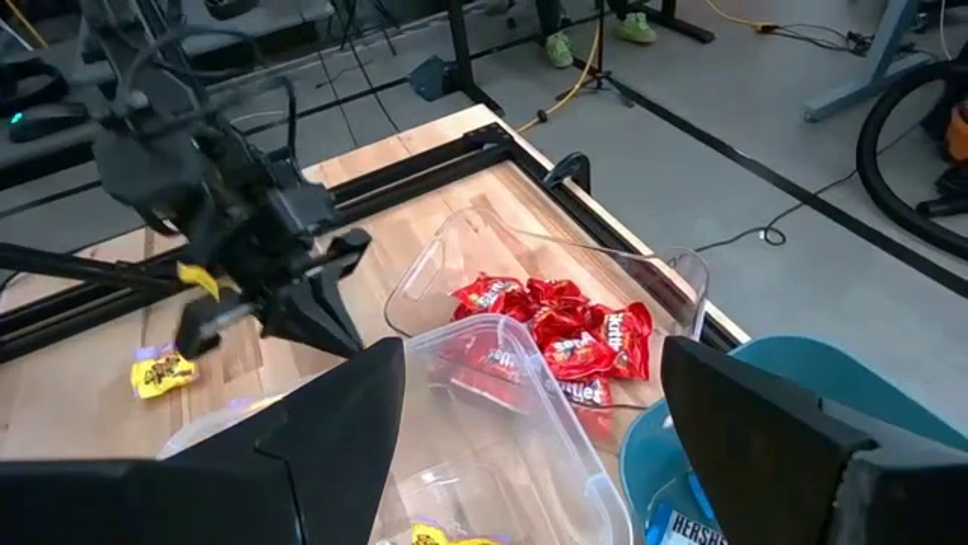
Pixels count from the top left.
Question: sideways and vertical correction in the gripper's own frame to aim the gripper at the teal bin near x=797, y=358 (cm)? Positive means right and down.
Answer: 20.5, 12.3

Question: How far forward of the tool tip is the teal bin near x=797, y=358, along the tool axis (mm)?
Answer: 206

